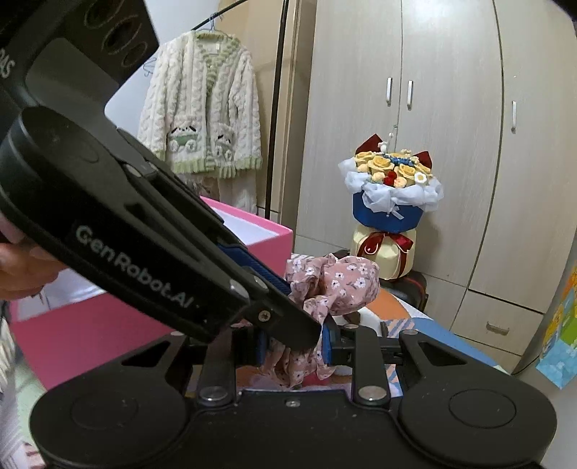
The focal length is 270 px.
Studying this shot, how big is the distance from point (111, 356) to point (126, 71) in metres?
0.20

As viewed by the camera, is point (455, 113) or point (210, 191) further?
point (210, 191)

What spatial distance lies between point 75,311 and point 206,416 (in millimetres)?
155

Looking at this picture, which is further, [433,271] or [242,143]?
[242,143]

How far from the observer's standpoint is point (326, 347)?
10.9 cm

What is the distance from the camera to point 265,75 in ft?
3.46

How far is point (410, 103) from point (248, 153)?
68.9 cm

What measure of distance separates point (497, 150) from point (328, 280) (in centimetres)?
82.2

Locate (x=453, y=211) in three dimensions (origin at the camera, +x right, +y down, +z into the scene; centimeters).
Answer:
(51.3, -13.8, 73.7)

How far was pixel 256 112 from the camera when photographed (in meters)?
1.05

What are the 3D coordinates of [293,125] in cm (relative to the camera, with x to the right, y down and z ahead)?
(0.7, -58.4, 111.3)

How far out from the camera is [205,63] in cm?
85.6

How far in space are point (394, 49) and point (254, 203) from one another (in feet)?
3.10

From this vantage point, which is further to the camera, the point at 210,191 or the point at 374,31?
the point at 210,191

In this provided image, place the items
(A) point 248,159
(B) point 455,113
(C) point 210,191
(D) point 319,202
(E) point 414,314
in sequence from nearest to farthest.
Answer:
(E) point 414,314 → (B) point 455,113 → (D) point 319,202 → (A) point 248,159 → (C) point 210,191

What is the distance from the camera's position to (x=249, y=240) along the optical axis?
1.123 ft

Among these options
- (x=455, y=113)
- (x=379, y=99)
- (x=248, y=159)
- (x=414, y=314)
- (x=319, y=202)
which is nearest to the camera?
(x=414, y=314)

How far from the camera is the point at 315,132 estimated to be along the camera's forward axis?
0.92 metres

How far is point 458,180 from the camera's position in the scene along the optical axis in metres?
0.70

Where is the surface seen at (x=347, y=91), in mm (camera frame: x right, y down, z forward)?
(196, -577, 805)

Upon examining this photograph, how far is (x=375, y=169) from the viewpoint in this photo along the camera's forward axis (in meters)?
0.61

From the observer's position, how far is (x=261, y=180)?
4.181ft

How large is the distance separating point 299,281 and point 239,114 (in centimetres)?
111.6
